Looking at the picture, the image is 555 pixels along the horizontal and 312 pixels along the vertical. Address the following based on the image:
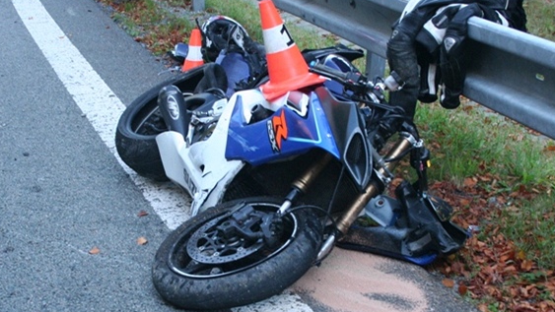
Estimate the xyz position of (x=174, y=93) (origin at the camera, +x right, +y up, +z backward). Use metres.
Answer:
(-0.60, 0.36, -4.81)

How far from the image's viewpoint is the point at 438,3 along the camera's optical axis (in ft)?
13.6

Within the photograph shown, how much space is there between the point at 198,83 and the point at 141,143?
862 mm

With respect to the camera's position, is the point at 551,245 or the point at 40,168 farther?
the point at 40,168

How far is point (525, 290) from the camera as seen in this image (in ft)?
12.0

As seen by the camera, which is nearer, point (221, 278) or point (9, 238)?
point (221, 278)

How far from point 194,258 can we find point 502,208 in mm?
1765

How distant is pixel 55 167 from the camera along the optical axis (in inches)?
194

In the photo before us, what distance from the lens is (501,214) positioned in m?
4.30

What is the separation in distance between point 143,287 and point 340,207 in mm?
1051

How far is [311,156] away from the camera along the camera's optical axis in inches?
155

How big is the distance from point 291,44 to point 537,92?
4.11ft

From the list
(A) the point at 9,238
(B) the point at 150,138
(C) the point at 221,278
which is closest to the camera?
(C) the point at 221,278

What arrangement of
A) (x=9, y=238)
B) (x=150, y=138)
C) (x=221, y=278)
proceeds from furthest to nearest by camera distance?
(x=150, y=138) → (x=9, y=238) → (x=221, y=278)

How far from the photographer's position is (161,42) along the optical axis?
7.48 metres

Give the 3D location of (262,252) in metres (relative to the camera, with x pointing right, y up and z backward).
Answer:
(-0.07, -0.43, -3.62)

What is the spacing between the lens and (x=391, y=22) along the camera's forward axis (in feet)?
16.5

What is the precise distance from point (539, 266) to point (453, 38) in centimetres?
117

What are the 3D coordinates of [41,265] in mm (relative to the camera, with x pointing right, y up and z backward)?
(-1088, -505, -3791)

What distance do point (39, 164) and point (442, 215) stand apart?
8.07 feet

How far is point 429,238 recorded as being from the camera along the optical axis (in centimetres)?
382

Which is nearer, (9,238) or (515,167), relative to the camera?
(9,238)

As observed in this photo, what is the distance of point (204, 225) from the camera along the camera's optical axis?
150 inches
